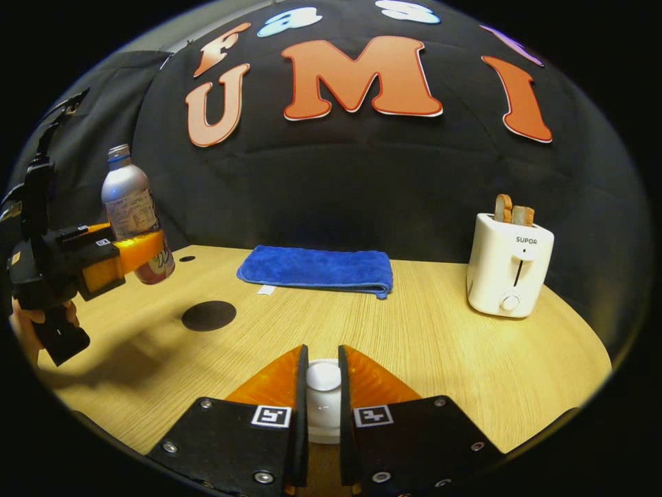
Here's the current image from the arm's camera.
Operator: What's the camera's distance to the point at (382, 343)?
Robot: About 25.2 cm from the camera.
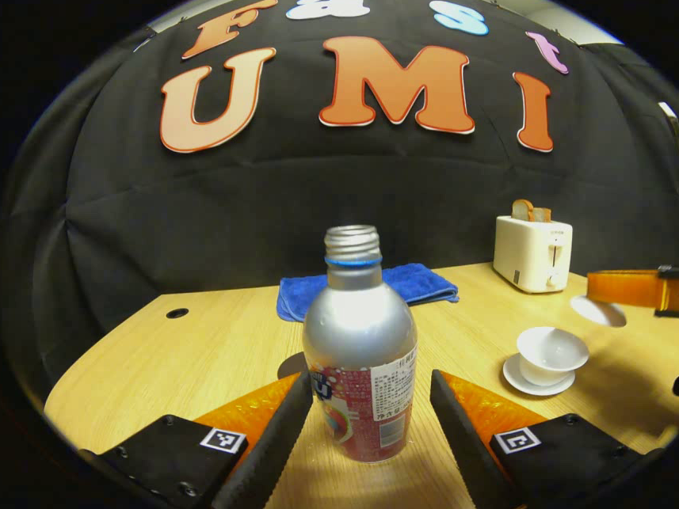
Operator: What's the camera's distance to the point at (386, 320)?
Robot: About 11.3 cm from the camera.
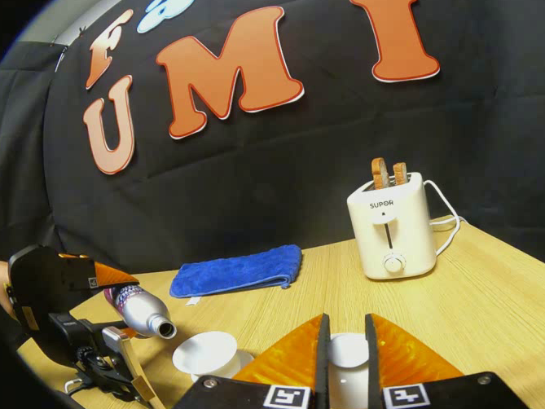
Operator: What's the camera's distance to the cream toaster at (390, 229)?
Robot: About 34.5 cm from the camera.
